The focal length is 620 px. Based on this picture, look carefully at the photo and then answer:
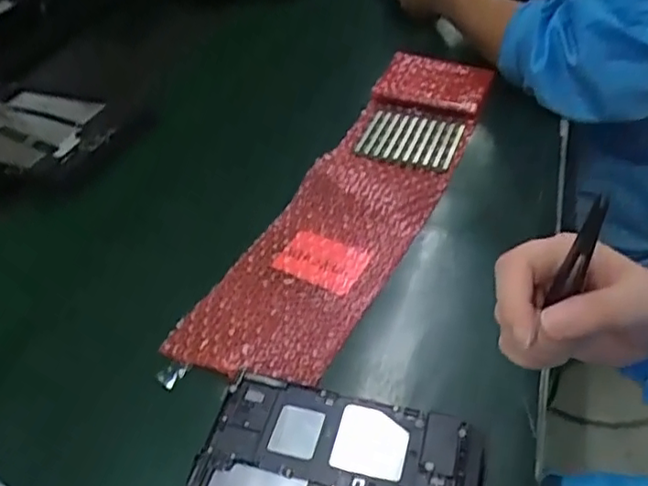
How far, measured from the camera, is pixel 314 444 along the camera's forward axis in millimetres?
367

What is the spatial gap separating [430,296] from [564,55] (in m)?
0.302

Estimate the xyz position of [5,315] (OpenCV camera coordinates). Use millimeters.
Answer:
(-285, 64, 557)

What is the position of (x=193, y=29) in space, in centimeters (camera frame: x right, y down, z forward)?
(-23.2, -38.0, 109.8)

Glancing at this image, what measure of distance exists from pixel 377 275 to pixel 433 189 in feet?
0.393

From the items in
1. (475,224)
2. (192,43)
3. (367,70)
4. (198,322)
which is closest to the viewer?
(198,322)

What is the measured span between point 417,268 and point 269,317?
0.427 feet

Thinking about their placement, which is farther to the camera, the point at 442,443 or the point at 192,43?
the point at 192,43

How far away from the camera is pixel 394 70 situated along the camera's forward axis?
28.09 inches

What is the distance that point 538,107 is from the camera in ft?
2.205

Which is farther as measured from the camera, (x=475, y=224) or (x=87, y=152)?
(x=87, y=152)

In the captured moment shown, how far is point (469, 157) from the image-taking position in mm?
611

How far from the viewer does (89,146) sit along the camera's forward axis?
2.046 feet

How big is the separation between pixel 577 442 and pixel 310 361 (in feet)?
2.523

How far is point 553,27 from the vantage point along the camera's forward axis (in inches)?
23.87

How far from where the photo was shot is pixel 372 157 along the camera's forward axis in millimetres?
618

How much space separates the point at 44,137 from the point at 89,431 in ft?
0.978

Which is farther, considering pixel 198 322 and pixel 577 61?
pixel 577 61

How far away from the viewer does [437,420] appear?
37.4cm

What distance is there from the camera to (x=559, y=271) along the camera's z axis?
27.7 cm

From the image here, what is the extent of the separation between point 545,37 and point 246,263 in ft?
1.238

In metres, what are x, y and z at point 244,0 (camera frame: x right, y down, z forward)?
(-0.138, -0.422, 1.068)

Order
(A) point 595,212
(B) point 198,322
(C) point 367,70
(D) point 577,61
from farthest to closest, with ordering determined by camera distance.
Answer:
(C) point 367,70 → (D) point 577,61 → (B) point 198,322 → (A) point 595,212
